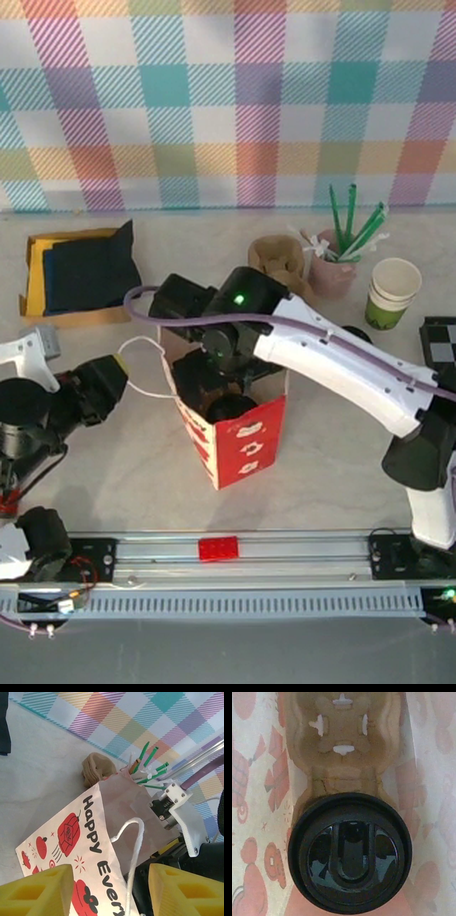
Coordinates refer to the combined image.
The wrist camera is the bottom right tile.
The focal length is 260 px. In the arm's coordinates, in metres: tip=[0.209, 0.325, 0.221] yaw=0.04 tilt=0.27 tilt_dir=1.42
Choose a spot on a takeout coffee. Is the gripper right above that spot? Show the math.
Takeout coffee: pixel (350, 852)
Going straight down, the gripper lands at: (349, 839)
Error right in the image ≈ 0.001 m
Error up in the image ≈ -0.008 m
Image right, in the arm's axes = (cos(yaw), sin(yaw)) = (cos(0.04), sin(0.04)) = (0.999, 0.040)
Image up, in the arm's axes = (-sin(yaw), cos(yaw)) = (-0.040, 0.999)
Move = error right × image right + error up × image up = 0.001 × (0.999, 0.040) + (-0.008) × (-0.040, 0.999) = (0.001, -0.008) m
Target = tip + move = (0.209, 0.325) + (0.001, -0.008) = (0.210, 0.317) m
Length of the move = √(0.001² + (-0.008)²) = 0.008 m
Lined up (within 0.02 m)? 0.008 < 0.02, so yes
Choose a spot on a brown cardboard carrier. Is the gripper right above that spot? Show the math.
Brown cardboard carrier: pixel (342, 722)
Going straight down, the gripper lands at: (349, 839)
Error right in the image ≈ -0.001 m
Error up in the image ≈ 0.089 m
Image right, in the arm's axes = (cos(yaw), sin(yaw)) = (cos(0.04), sin(0.04)) = (0.999, 0.040)
Image up, in the arm's axes = (-sin(yaw), cos(yaw)) = (-0.040, 0.999)
Move = error right × image right + error up × image up = -0.001 × (0.999, 0.040) + 0.089 × (-0.040, 0.999) = (-0.005, 0.089) m
Target = tip + move = (0.209, 0.325) + (-0.005, 0.089) = (0.204, 0.414) m
Length of the move = √((-0.005)² + 0.089²) = 0.089 m
Lined up (within 0.02 m)? 0.089 ≥ 0.02, so no
